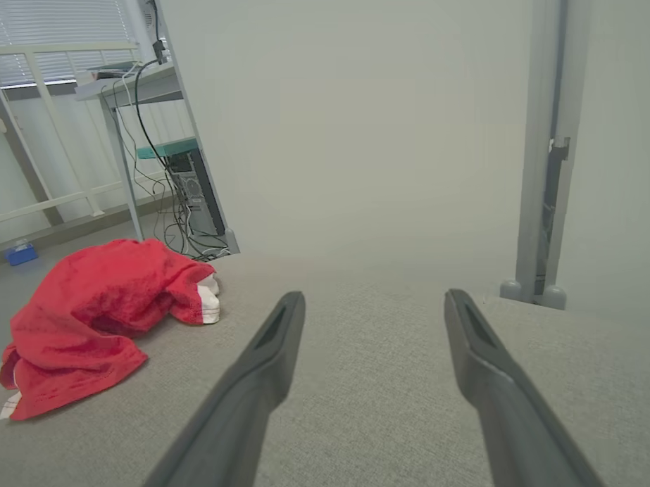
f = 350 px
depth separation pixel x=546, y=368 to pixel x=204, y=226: 1517 mm
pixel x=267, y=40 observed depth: 806 mm
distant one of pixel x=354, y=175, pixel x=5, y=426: pixel x=354, y=175
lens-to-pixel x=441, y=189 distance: 661 mm
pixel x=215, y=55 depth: 930 mm
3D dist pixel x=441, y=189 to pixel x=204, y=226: 1371 mm
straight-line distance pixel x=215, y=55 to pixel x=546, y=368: 987 mm
